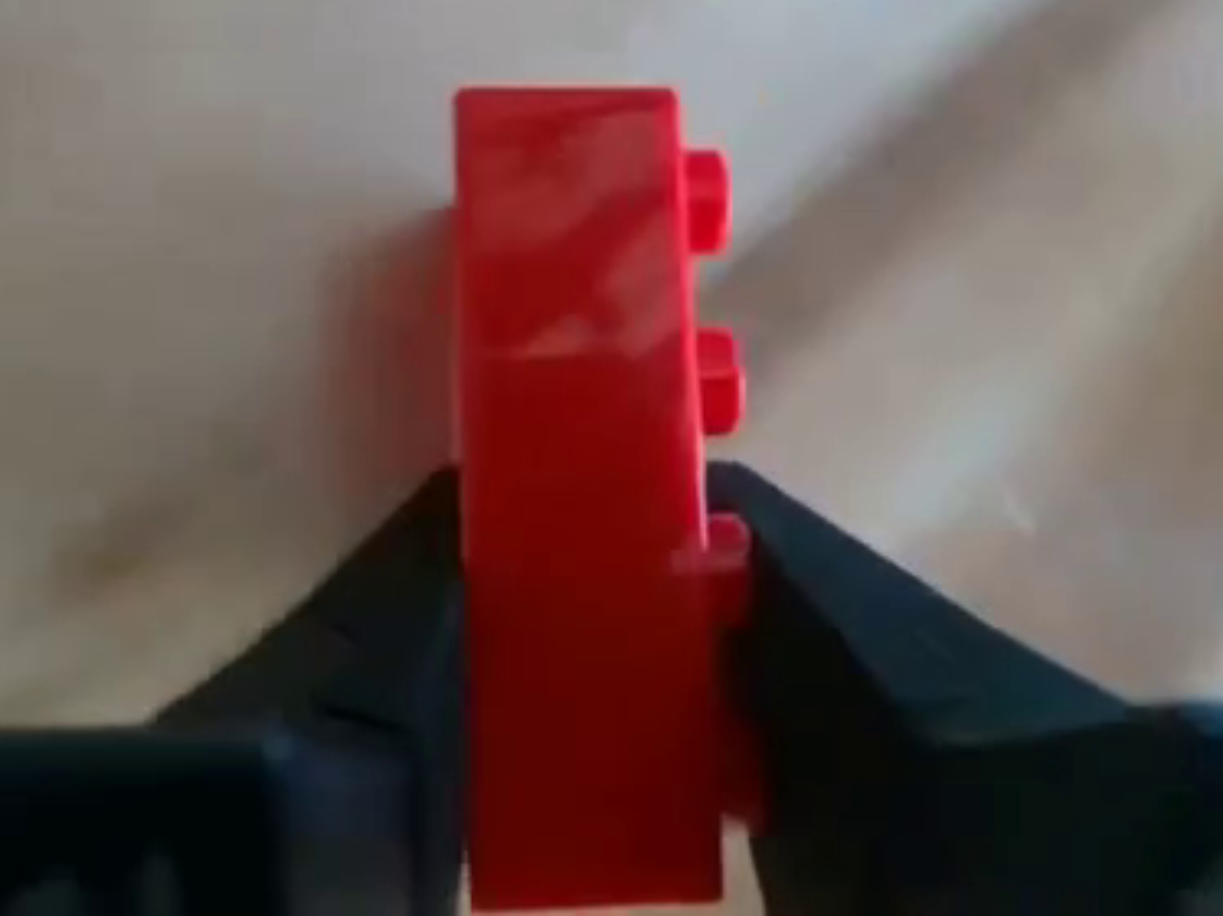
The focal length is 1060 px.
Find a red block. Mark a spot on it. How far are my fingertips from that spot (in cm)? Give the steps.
Where the fingertips would meet: at (594, 512), depth ≈ 10.9 cm
Red block: at (606, 750), depth ≈ 8.1 cm
Ahead = object depth - fingertip depth = 8.1 - 10.9 = -2.8 cm
Right of the fingertips ≈ -0.2 cm
Down from the fingertips ≈ 1.4 cm
Distance = √(ahead² + right² + down²) = √((-2.8)² + (-0.2)² + 1.4²) = 3.1 cm
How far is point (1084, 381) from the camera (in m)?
0.15
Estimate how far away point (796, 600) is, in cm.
7.5
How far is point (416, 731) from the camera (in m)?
0.07
